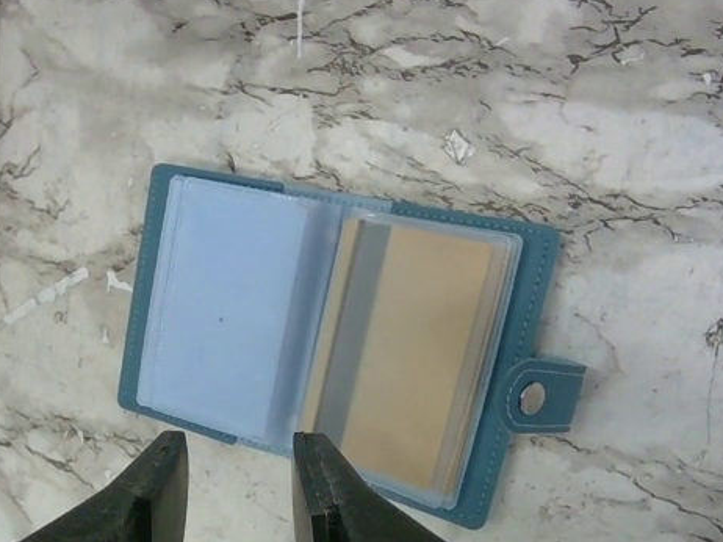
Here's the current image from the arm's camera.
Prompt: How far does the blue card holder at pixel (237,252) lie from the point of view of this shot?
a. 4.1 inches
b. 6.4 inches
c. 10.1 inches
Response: c

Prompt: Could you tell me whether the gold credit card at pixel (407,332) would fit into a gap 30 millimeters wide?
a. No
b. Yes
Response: a

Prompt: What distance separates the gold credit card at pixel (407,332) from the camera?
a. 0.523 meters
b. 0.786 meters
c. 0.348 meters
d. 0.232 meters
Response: d

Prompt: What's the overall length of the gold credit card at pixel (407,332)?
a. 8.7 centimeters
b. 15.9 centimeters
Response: a

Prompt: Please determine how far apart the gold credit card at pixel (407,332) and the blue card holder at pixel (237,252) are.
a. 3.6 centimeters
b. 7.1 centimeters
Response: b

